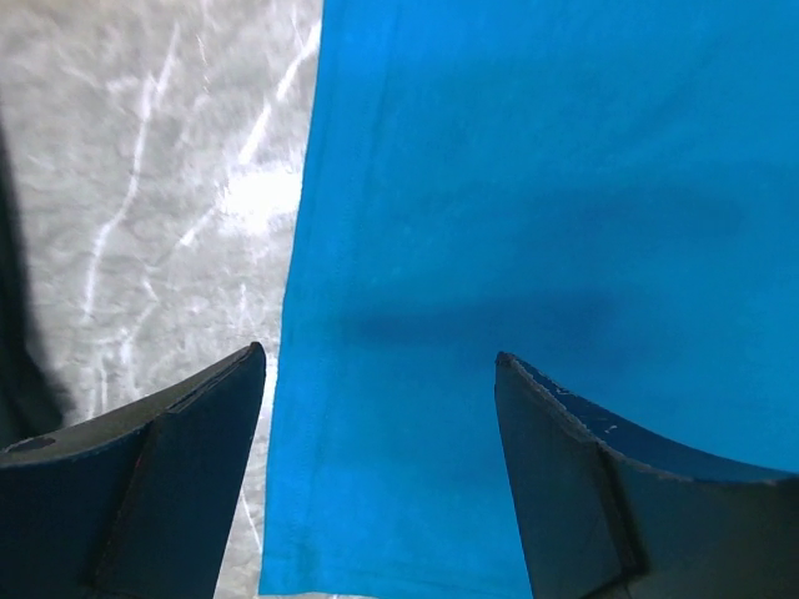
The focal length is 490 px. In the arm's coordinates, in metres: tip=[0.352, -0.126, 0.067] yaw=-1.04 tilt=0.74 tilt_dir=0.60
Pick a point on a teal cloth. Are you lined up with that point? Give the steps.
Teal cloth: pixel (551, 181)
Where the gripper would land if it went straight down: (393, 326)
Error right in the image ≈ 0.060 m
Error up in the image ≈ 0.059 m
Image right, in the arm's axes = (cos(yaw), sin(yaw)) = (cos(-1.04), sin(-1.04)) = (0.506, -0.862)
Image up, in the arm's axes = (-sin(yaw), cos(yaw)) = (0.862, 0.506)
Move = error right × image right + error up × image up = 0.060 × (0.506, -0.862) + 0.059 × (0.862, 0.506) = (0.081, -0.022) m
Target = tip + move = (0.352, -0.126) + (0.081, -0.022) = (0.433, -0.148) m
Distance to move = √(0.081² + (-0.022)²) = 0.084 m
Lined up (within 0.02 m)? 0.084 ≥ 0.02, so no
